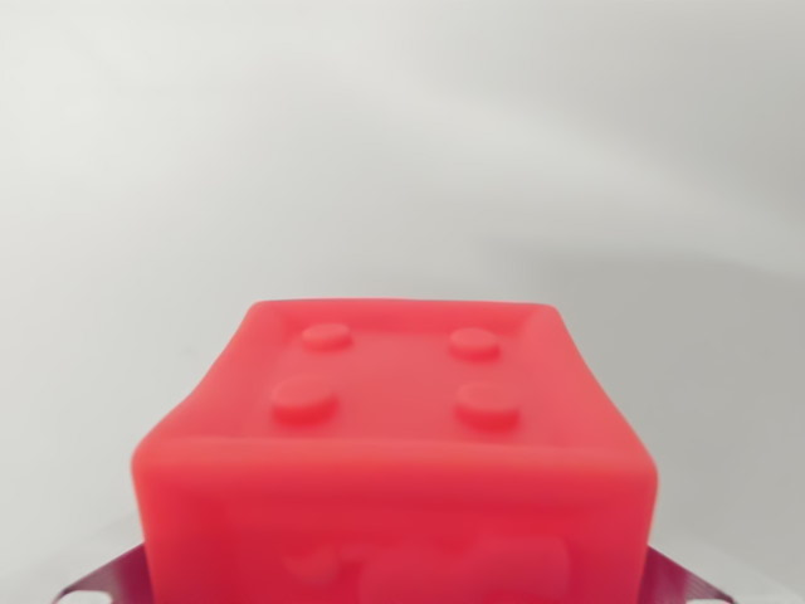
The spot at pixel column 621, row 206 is 0 mm above the table.
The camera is 193 mm above the table.
